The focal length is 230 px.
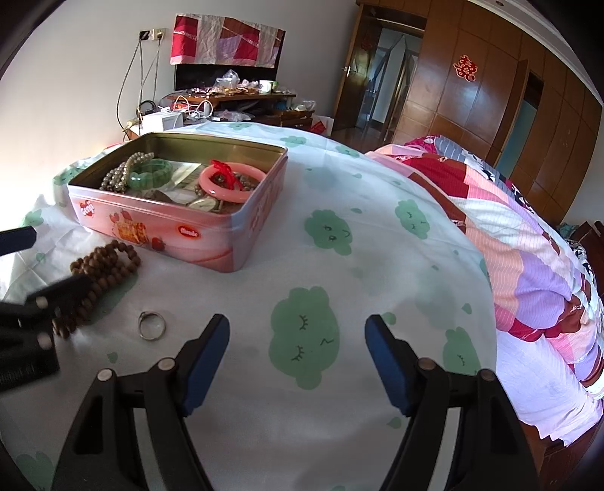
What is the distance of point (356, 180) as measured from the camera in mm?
295

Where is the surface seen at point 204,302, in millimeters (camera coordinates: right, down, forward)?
(-57, 29, 137)

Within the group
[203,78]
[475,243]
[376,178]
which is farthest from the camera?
[203,78]

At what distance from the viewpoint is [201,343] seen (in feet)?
0.27

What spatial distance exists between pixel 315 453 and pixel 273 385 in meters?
0.04

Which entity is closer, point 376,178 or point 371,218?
point 371,218

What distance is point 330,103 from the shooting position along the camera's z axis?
8.262ft

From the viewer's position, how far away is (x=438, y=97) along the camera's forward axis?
181.1 cm

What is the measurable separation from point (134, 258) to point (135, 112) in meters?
1.47

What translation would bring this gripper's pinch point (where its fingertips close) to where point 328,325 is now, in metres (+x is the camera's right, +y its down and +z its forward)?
(0.020, 0.006, 0.010)

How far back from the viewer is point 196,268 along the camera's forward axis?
155mm

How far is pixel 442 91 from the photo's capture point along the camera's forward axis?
1725mm

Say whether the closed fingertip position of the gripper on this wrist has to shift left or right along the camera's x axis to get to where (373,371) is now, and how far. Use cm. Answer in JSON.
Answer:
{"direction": "right", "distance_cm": 4.5}

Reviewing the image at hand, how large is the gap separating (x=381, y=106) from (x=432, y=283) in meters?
5.02

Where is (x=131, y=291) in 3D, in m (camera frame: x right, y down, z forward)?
(-0.112, 0.023, 0.129)

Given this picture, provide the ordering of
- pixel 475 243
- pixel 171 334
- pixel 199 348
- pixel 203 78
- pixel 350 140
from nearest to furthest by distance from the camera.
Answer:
1. pixel 199 348
2. pixel 171 334
3. pixel 475 243
4. pixel 203 78
5. pixel 350 140

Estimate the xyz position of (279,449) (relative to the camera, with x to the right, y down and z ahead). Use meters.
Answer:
(-0.007, 0.089, 0.080)

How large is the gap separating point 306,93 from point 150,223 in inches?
102.30

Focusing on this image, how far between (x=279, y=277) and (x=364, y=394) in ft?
0.31

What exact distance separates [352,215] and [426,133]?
2869 millimetres

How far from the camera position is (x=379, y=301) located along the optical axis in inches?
6.20

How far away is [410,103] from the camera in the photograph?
2110 millimetres

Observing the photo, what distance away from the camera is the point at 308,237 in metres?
0.20

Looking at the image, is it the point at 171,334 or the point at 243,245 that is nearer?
the point at 171,334

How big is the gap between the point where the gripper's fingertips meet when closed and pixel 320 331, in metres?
0.02

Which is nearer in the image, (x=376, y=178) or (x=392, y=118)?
(x=376, y=178)

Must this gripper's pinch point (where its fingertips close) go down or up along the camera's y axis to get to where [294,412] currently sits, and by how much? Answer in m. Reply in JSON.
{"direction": "down", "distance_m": 0.040}
